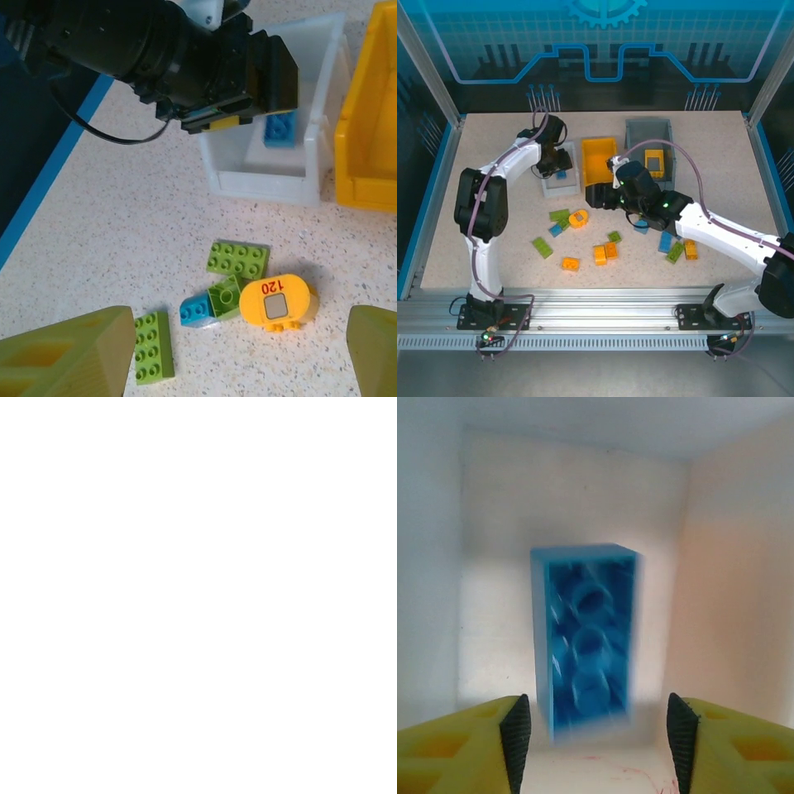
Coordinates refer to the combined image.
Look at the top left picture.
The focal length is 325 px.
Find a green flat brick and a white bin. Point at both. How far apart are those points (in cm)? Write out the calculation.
Green flat brick: pixel (238, 258), depth ≈ 32.7 cm
White bin: pixel (259, 178), depth ≈ 31.0 cm
Difference across the image ≈ 8.2 cm
Depth difference = 32.7 - 31.0 = 1.7 cm
Distance = √(difference across the image² + depth difference²) = √(8.2² + 1.7²) = 8.4 cm
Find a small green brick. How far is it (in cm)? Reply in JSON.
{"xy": [224, 296], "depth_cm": 30.6}
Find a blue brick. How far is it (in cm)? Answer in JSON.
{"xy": [281, 129], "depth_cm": 35.4}
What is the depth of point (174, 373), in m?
0.317
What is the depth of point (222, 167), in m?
0.347
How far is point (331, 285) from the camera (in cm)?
28.5
